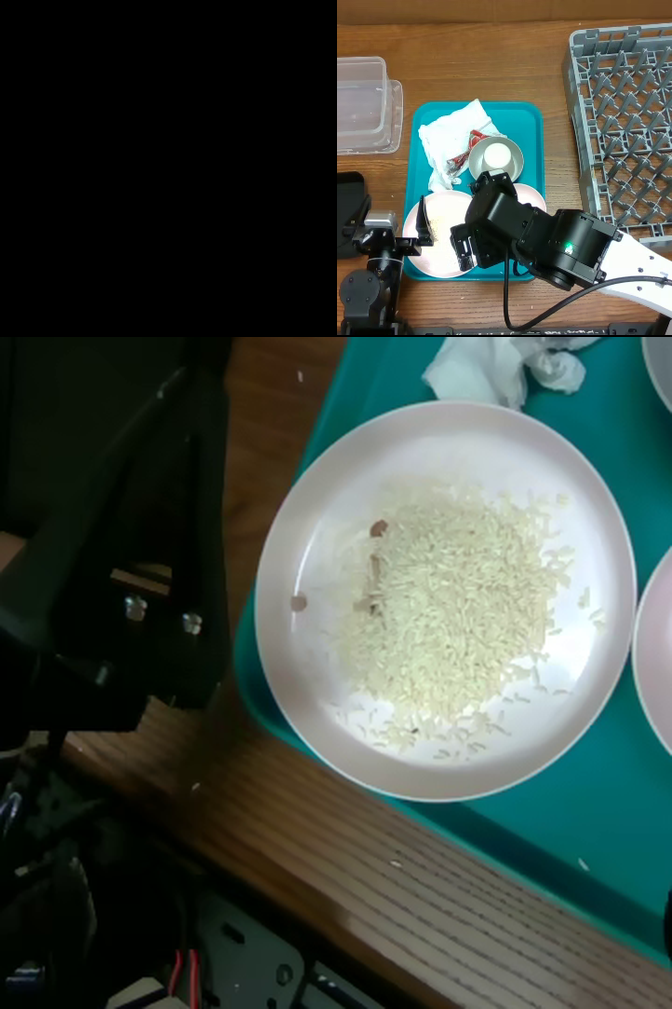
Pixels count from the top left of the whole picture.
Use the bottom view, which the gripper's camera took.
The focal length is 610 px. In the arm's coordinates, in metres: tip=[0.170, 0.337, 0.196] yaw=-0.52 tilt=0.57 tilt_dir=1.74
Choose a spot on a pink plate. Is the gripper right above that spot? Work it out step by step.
Pink plate: at (446, 601)
Going straight down, the gripper lands at: (538, 750)
Offset right in the image ≈ -0.041 m
Offset up in the image ≈ 0.068 m
Image right, in the arm's axes = (cos(yaw), sin(yaw)) = (cos(-0.52), sin(-0.52)) = (0.868, -0.497)
Image up, in the arm's axes = (-sin(yaw), cos(yaw)) = (0.497, 0.868)
Move = offset right * image right + offset up * image up = -0.041 * (0.868, -0.497) + 0.068 * (0.497, 0.868) = (-0.002, 0.079) m
Target = tip + move = (0.170, 0.337) + (-0.002, 0.079) = (0.168, 0.416) m
Length of the move = sqrt((-0.002)^2 + 0.079^2) = 0.079 m
Lined up (within 0.02 m)? 0.079 >= 0.02, so no
